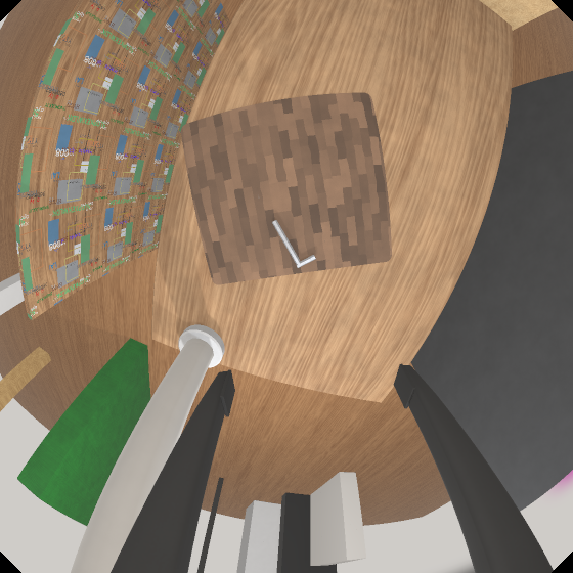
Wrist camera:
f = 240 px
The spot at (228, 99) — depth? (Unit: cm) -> Close to 28.2 cm.
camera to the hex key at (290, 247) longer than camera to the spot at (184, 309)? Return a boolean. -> False
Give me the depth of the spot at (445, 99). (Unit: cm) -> Around 25.4 cm.
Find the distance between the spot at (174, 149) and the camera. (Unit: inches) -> It's about 29.0 in away.
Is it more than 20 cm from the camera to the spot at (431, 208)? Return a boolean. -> True
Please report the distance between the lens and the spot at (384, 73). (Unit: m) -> Roughly 0.251 m from the viewpoint.
